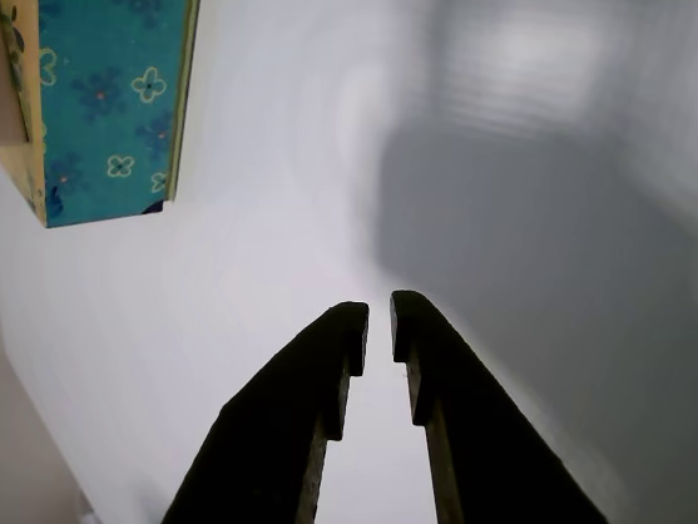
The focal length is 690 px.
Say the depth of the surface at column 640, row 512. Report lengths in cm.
13 cm
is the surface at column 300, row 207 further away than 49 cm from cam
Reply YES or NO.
NO
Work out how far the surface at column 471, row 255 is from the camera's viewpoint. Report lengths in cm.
16 cm
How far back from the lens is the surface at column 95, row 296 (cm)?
33 cm
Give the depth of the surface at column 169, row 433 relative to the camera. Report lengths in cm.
30 cm
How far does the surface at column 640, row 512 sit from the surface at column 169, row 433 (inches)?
9 in
